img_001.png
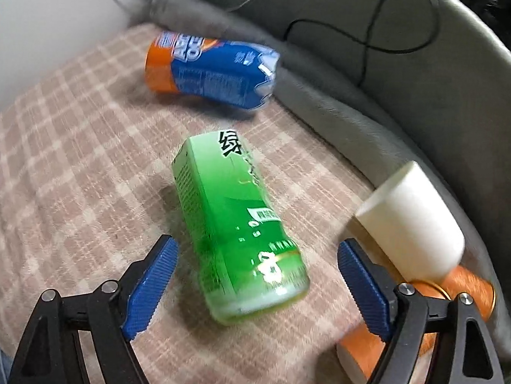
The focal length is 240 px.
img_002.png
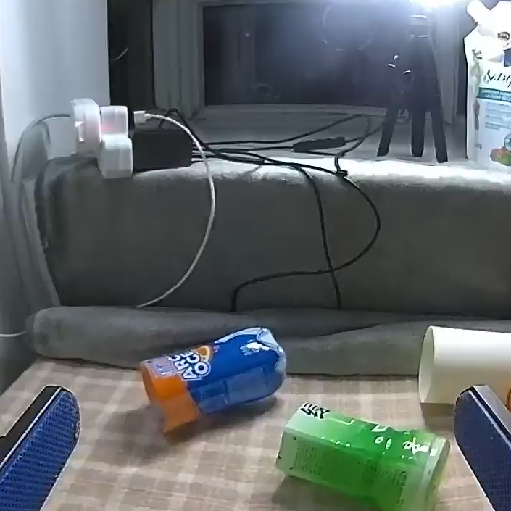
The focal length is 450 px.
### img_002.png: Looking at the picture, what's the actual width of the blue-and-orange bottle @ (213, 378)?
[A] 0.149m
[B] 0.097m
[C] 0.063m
[C] 0.063m

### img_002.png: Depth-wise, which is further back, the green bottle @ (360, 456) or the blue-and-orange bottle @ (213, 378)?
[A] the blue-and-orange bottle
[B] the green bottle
[A] the blue-and-orange bottle

